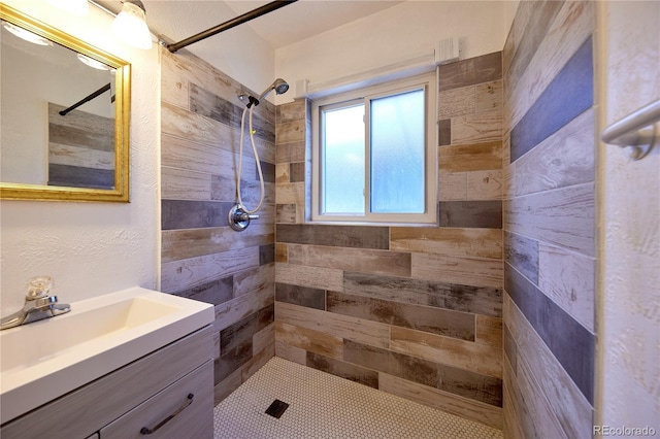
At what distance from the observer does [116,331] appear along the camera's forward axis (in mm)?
881

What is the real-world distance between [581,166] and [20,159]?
1566mm

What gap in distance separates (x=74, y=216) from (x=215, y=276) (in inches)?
25.7

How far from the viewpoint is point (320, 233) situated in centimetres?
165

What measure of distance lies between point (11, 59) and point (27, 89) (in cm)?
8

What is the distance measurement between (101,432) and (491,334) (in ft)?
5.10

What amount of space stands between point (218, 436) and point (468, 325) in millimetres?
1412

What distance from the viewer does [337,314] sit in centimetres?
159

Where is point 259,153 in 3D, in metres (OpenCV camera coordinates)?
(-0.50, -0.47, 1.65)

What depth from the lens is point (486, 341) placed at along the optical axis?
4.10ft

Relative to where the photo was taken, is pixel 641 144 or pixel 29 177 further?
pixel 29 177

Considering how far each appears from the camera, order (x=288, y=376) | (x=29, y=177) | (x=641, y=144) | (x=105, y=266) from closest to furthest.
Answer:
(x=641, y=144) < (x=29, y=177) < (x=105, y=266) < (x=288, y=376)

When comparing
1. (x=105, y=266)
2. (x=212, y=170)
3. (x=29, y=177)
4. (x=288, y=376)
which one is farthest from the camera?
(x=288, y=376)

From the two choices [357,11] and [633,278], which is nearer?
[633,278]

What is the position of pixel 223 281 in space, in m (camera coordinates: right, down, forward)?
(-0.63, 0.37, 1.39)

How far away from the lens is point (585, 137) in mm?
551

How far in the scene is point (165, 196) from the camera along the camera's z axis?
111 cm

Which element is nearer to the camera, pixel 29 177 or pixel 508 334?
pixel 29 177

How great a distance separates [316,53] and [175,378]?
196cm

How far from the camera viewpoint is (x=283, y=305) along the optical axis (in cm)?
178

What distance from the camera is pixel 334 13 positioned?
1490 millimetres

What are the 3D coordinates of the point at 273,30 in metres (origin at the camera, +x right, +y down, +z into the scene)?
(-0.39, -1.30, 1.62)

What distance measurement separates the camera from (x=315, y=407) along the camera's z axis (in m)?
1.36
